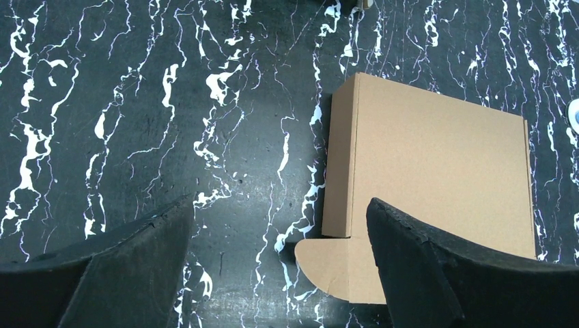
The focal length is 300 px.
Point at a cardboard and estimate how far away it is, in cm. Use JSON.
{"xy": [429, 150], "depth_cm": 33.6}
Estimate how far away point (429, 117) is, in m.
0.344
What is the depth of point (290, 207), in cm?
34.4
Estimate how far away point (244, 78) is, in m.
0.354
